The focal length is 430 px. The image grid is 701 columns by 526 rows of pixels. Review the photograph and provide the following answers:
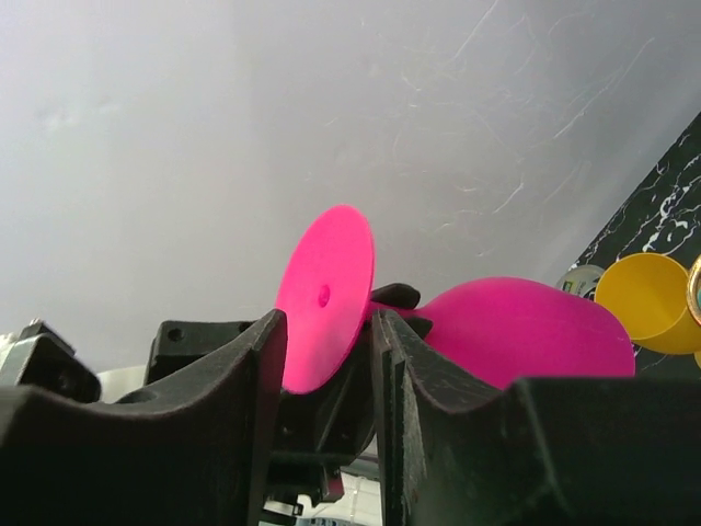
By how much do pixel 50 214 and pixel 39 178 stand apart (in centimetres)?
4.8

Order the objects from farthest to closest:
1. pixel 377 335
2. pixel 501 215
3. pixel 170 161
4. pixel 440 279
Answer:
1. pixel 440 279
2. pixel 501 215
3. pixel 170 161
4. pixel 377 335

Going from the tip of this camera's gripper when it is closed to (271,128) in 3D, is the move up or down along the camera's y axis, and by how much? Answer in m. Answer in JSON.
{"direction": "up", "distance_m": 0.189}

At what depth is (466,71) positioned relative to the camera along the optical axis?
53.3 centimetres

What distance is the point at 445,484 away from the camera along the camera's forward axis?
0.197ft

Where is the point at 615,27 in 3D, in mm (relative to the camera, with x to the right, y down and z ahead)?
(330, -299, 532)

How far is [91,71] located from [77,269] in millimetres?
264

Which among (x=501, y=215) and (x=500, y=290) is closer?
(x=500, y=290)

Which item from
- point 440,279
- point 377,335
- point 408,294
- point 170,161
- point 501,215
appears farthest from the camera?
point 440,279

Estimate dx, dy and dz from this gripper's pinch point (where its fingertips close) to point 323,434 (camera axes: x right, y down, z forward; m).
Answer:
(-0.004, 0.059, 0.045)

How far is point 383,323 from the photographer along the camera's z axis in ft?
0.410

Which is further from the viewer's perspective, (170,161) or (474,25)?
(170,161)

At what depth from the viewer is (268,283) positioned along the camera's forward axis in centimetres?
64.3

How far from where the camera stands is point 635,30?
0.538 metres

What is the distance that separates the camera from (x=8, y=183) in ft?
1.730

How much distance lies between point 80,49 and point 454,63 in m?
0.429

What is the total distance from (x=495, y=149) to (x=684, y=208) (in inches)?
9.65

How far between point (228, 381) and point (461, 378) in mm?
45

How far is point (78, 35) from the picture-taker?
1.522 feet

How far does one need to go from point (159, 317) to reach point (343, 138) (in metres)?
0.381

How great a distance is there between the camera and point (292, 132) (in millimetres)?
542

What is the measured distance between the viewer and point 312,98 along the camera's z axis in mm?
525

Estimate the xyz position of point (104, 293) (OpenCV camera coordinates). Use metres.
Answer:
(-0.355, 0.037, 0.616)

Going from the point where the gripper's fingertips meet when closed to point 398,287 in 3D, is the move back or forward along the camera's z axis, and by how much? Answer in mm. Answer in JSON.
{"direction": "forward", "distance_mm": 38}

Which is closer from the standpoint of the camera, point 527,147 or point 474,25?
point 474,25

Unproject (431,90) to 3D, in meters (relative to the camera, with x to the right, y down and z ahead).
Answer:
(0.100, -0.222, 0.538)

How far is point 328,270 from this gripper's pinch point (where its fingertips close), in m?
0.022
